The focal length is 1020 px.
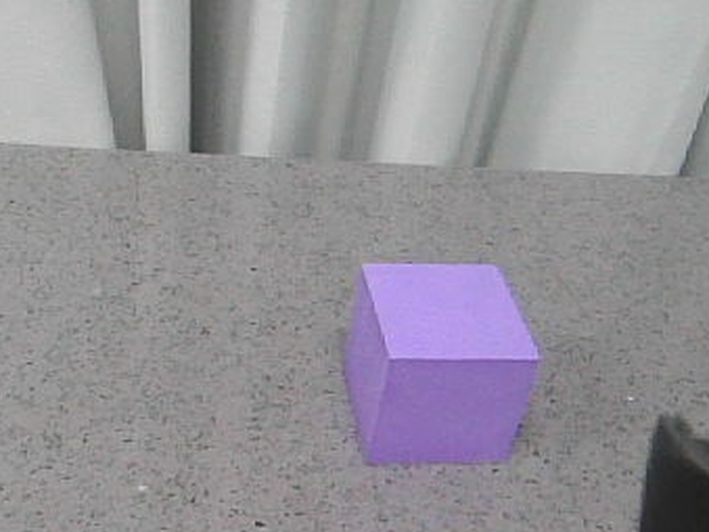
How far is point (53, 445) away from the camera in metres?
0.409

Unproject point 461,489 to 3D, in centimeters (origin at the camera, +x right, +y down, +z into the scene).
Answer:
(4.3, 9.1, 42.3)

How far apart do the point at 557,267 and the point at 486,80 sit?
0.144 meters

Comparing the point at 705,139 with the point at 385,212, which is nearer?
the point at 385,212

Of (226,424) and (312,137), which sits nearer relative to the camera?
(226,424)

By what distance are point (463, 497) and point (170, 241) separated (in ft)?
0.676

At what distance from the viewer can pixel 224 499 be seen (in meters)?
0.400

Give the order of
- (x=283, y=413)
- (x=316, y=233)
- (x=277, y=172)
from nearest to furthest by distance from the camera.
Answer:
(x=283, y=413) → (x=316, y=233) → (x=277, y=172)

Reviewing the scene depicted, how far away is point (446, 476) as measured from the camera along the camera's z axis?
1.400 ft

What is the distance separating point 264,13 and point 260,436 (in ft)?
0.857

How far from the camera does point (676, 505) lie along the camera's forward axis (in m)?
0.094

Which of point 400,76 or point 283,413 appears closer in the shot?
point 283,413

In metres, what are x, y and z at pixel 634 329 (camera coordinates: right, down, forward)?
(0.139, 0.032, 0.528)

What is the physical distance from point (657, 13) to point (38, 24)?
0.344m

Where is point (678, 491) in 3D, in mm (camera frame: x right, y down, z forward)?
(28, 20, 94)

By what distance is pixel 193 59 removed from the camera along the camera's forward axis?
601mm

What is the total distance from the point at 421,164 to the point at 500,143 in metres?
0.069

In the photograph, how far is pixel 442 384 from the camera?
403 millimetres

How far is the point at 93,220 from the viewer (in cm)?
53.3

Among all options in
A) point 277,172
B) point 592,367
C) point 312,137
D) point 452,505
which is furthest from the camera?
point 312,137

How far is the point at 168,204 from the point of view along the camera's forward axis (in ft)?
1.822

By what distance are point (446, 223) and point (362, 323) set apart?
0.162 meters

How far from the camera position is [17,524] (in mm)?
375
